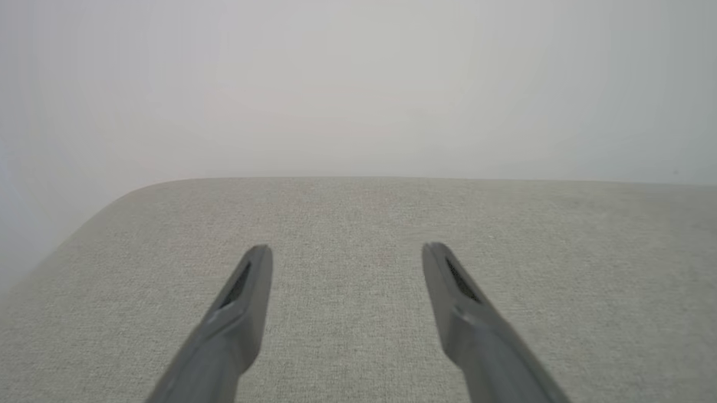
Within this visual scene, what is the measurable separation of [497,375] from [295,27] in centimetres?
58.4

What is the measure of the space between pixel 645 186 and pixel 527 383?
55.4 centimetres

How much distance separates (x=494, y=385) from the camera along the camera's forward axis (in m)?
0.069

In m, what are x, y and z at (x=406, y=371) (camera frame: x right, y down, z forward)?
(0.030, 0.109, 0.247)

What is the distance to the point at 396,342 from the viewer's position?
0.265 metres

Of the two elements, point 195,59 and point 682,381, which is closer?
point 682,381

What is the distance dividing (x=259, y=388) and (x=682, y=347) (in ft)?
0.935

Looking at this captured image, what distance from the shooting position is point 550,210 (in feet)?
1.379

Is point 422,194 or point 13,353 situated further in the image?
point 422,194

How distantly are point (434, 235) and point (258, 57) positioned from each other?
1.332 feet

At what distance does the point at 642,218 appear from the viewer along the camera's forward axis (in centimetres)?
40.5

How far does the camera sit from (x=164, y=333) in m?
0.276

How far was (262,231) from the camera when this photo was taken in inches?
15.36

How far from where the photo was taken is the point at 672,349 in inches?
10.19

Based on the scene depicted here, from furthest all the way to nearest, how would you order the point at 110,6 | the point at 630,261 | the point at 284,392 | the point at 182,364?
the point at 110,6 → the point at 630,261 → the point at 284,392 → the point at 182,364

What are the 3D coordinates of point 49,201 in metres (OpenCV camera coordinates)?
(-0.591, 0.001, 0.701)

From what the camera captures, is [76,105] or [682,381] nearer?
[682,381]

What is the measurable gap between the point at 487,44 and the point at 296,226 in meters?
0.420

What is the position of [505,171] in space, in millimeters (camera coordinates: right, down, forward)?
(266, -56, 701)

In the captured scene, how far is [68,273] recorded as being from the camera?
1.160ft

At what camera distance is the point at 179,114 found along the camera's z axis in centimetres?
62.9

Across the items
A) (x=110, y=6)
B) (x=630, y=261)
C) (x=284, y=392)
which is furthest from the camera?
(x=110, y=6)

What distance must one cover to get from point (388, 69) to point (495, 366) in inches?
22.95
